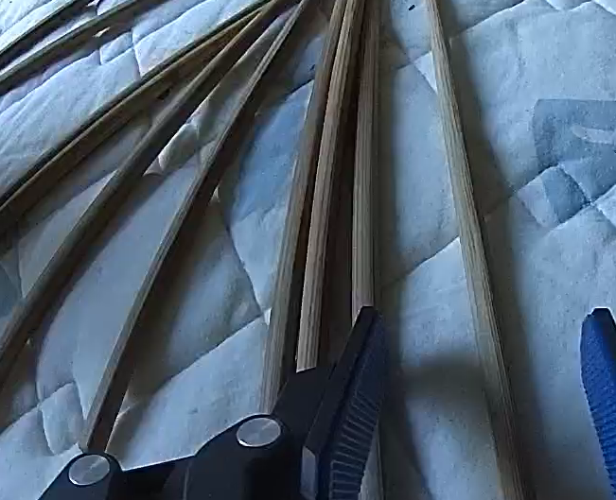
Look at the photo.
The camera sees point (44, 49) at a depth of 252 mm.
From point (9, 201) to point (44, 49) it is 96 mm.
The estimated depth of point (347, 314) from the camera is 147 mm.
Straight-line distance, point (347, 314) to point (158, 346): 54 mm.
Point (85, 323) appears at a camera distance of 167 mm.
